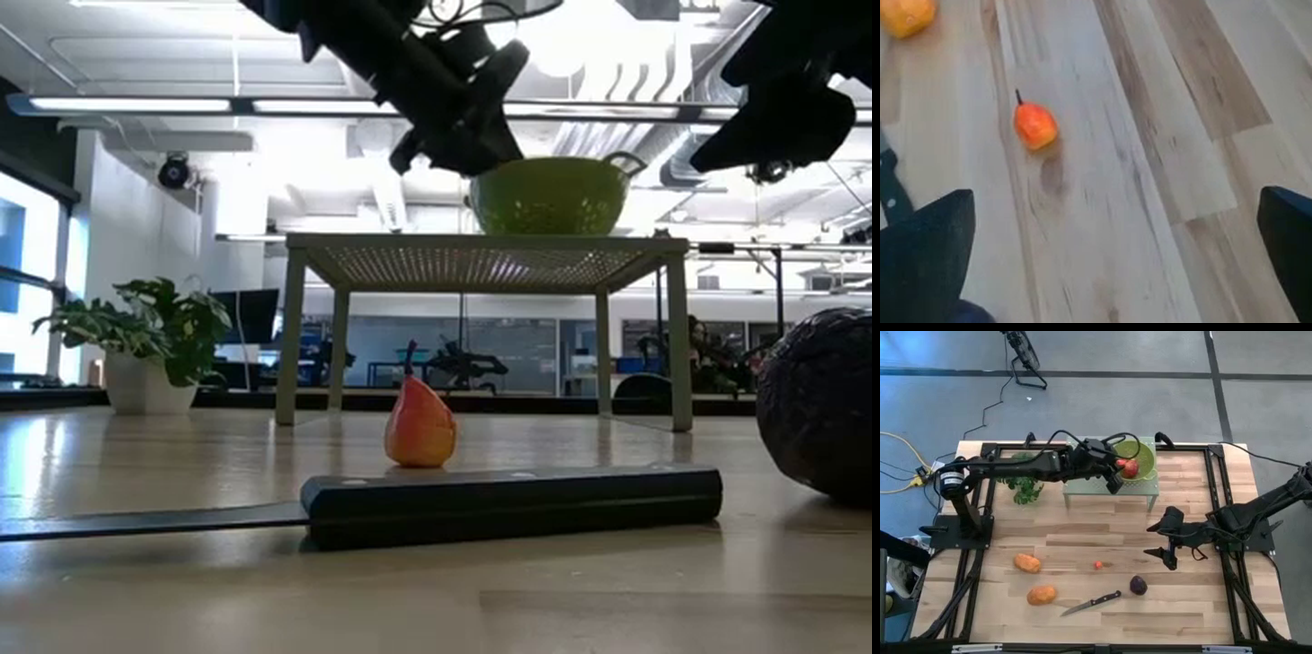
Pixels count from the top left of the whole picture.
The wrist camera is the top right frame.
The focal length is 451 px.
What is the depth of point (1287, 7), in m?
0.353
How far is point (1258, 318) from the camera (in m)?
0.241
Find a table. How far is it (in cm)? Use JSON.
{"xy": [1297, 85], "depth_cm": 31.3}
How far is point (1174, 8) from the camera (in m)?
0.378
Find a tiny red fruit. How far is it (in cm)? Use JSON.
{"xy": [1034, 125], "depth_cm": 31.1}
